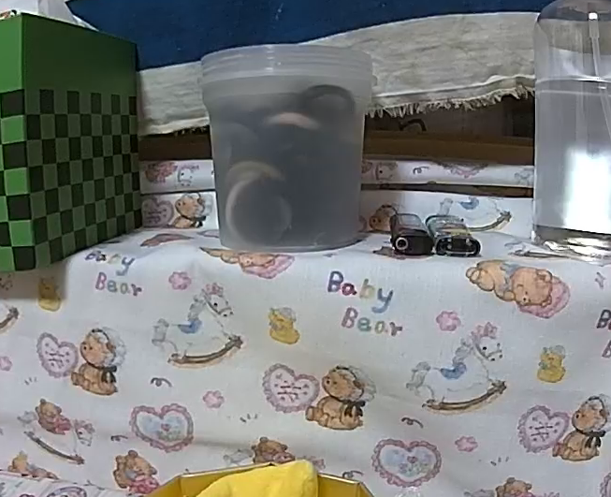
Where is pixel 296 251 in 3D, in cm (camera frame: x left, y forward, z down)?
(0.5, 29.2, 0.1)

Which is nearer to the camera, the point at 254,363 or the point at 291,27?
the point at 254,363

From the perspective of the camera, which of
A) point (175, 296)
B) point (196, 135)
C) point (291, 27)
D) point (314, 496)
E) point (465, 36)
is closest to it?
point (314, 496)

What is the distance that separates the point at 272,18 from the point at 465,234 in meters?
0.193

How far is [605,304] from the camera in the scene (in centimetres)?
24.6

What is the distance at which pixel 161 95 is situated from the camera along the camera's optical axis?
0.373 metres

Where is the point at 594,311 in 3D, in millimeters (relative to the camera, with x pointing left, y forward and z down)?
(-138, 247, 26)

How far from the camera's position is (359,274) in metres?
0.266

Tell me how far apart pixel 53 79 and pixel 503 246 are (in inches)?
10.02

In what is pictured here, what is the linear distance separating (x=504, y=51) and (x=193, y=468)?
0.300 meters

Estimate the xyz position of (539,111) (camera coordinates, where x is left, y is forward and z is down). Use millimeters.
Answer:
(-131, 301, -81)

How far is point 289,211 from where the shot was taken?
0.290 meters

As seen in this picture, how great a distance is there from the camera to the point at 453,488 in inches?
10.87

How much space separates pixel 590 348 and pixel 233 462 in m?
0.197

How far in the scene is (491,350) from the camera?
0.836 ft

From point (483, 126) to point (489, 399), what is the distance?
23.4cm

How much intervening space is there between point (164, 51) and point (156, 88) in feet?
0.085

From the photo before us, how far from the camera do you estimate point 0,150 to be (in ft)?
0.846

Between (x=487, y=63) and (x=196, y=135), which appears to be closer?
(x=487, y=63)

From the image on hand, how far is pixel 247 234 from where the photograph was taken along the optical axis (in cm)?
29.6

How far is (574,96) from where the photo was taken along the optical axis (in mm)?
287

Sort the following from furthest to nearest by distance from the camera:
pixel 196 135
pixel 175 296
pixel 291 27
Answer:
1. pixel 196 135
2. pixel 291 27
3. pixel 175 296

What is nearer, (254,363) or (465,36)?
(254,363)
